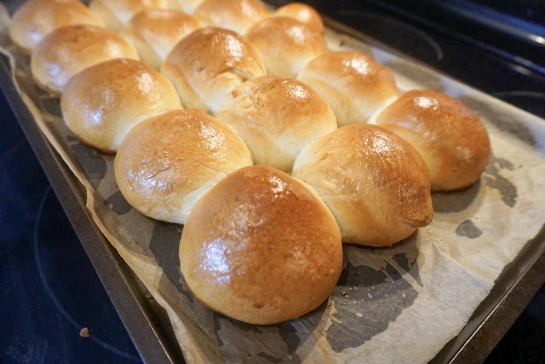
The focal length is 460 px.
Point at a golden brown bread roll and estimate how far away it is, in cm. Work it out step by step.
Pixel: (260, 248)
Opposite edges: (183, 230), (341, 266)
Size in pixels = √((341 − 183)² + (266 − 230)²) = 162 px
Real size ≈ 8.0 cm
Distance from the camera = focal length × real size / size in pixels = 460 × 8.0 / 162 = 22.7 cm
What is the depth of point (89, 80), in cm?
31.2
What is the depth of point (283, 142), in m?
0.29
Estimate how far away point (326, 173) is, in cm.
26.2
